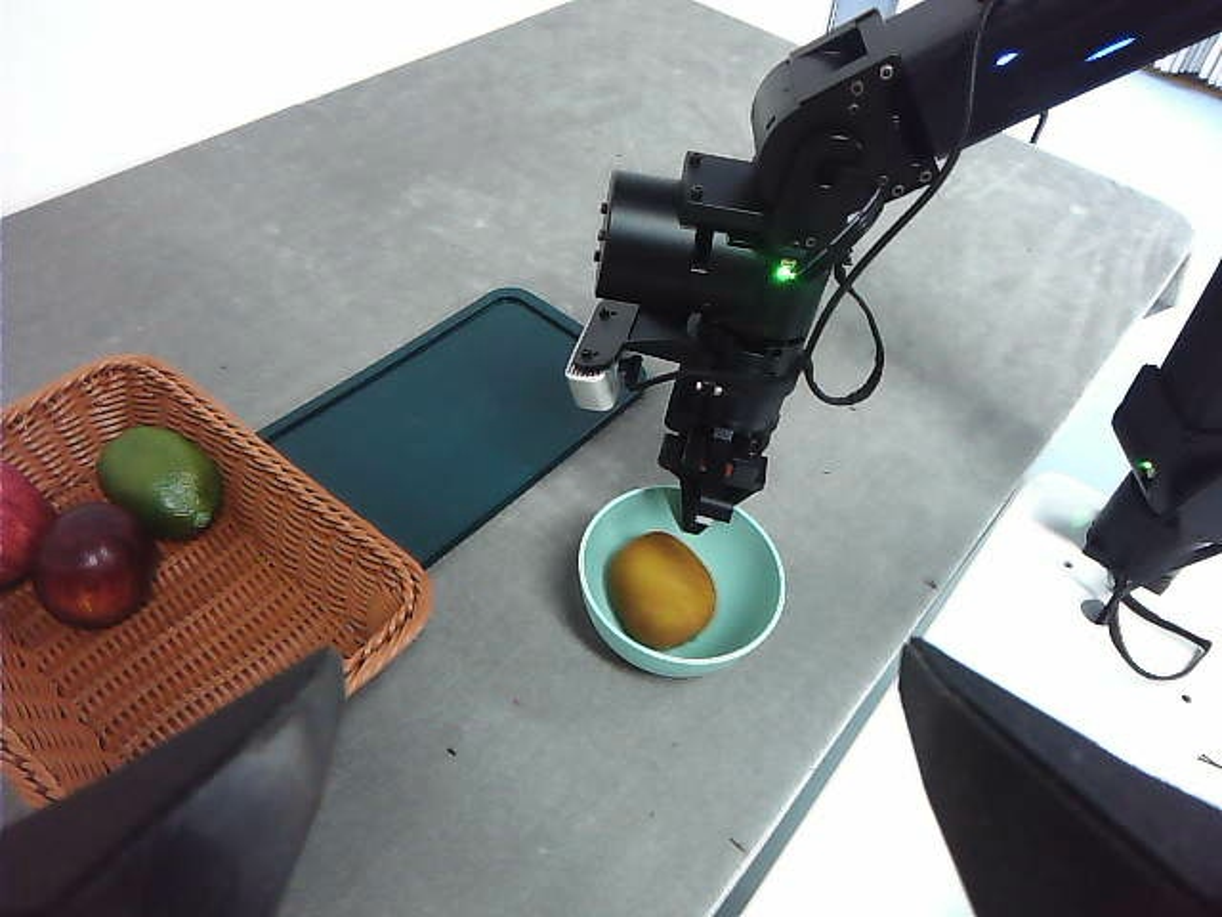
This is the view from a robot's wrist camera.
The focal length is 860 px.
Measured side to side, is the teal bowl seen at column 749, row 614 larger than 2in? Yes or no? Yes.
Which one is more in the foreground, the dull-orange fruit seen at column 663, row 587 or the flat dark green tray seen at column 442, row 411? dull-orange fruit
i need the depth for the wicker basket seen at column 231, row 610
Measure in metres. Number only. 0.505
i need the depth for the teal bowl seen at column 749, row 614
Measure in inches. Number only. 20.1
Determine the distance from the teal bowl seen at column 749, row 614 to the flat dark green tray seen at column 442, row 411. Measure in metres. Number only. 0.271
